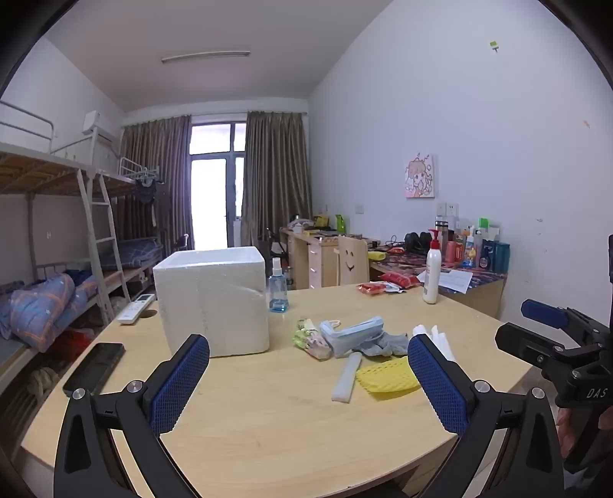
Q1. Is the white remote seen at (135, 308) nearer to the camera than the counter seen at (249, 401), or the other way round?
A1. the counter

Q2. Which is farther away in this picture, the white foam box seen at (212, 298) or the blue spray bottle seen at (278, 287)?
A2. the blue spray bottle

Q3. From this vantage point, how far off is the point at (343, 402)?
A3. 10.5 inches

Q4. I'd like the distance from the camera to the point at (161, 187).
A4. 113.0 inches

